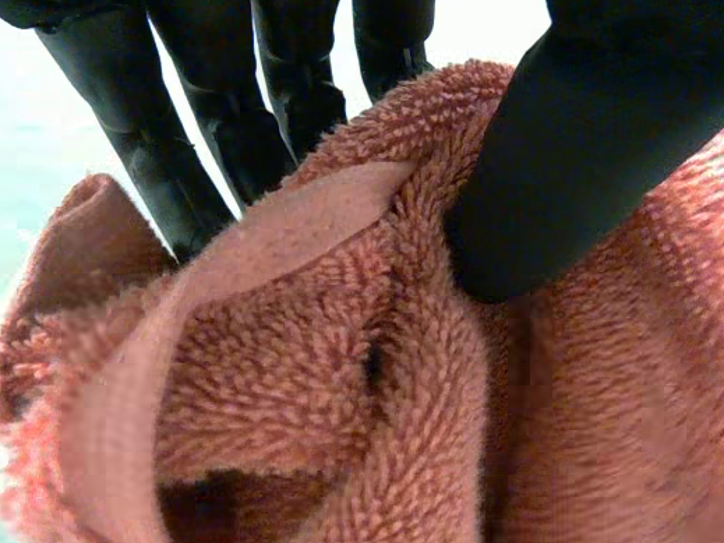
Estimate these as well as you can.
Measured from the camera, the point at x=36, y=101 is 63.2 centimetres away.
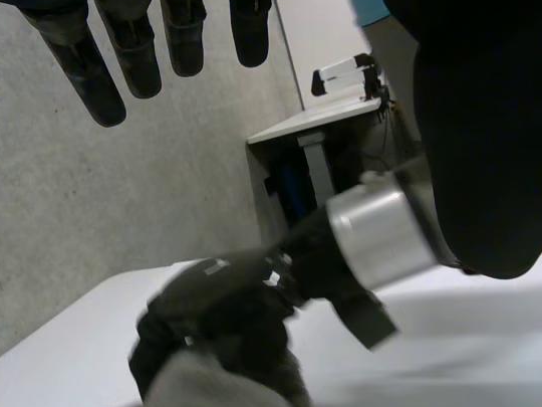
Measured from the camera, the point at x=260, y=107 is 201.1 centimetres away.
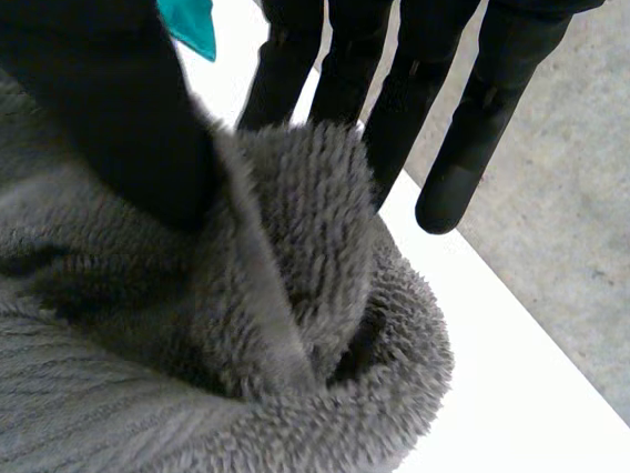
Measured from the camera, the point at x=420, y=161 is 69.5 centimetres away.
